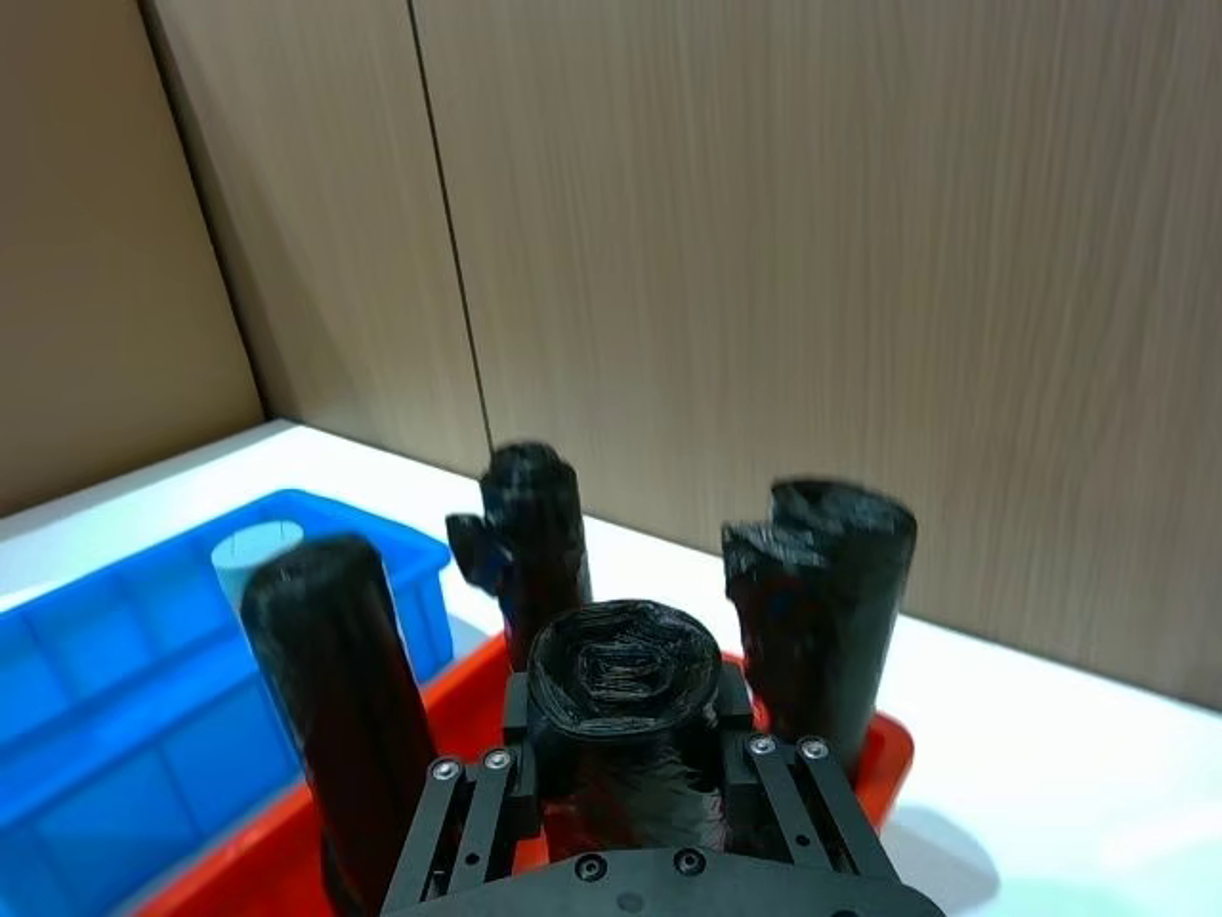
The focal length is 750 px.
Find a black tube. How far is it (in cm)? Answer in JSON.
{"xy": [319, 621], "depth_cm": 21.6}
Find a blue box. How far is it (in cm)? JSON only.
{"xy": [142, 734], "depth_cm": 30.5}
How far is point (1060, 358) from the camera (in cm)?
33.7
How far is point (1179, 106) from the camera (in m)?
0.280
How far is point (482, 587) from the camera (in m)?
0.307
